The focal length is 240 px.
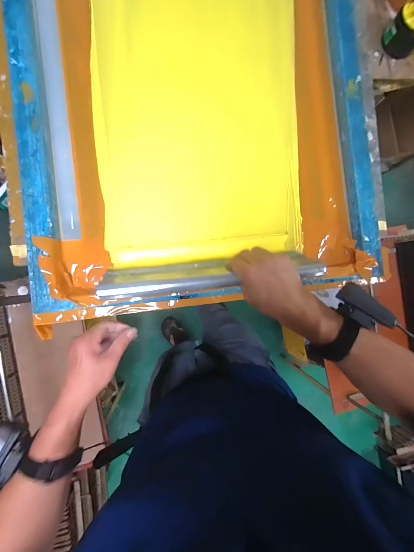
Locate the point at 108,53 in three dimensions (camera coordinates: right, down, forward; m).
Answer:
(-0.194, -0.440, 0.464)

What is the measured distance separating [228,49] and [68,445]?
0.763m

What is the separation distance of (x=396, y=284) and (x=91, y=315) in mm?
1125

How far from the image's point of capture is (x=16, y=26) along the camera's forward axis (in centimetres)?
41.7

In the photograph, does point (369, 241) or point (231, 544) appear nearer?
point (231, 544)

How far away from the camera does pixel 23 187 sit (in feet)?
1.368

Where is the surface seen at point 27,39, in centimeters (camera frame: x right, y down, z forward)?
(-32.3, -42.7, 42.5)

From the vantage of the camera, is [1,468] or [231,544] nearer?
[231,544]

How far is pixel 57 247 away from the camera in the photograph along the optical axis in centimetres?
43.8

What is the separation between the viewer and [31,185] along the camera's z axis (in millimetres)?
417

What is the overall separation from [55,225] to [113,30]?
40.7 cm

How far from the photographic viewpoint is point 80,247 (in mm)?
451

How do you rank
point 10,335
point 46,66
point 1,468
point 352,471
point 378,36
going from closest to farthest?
point 352,471, point 1,468, point 46,66, point 378,36, point 10,335

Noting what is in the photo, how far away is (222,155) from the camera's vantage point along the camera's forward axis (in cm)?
51.1

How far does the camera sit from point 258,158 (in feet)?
1.638

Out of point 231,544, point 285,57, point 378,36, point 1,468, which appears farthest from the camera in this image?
point 378,36

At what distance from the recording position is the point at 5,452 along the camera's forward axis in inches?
11.27

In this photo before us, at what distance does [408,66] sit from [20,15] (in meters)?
0.854

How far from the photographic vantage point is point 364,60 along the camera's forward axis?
54.9 cm

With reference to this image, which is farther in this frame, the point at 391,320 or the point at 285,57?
the point at 285,57

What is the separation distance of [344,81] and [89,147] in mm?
546

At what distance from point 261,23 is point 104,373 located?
2.471 ft

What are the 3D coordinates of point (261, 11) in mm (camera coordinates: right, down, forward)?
(118, -569, 507)
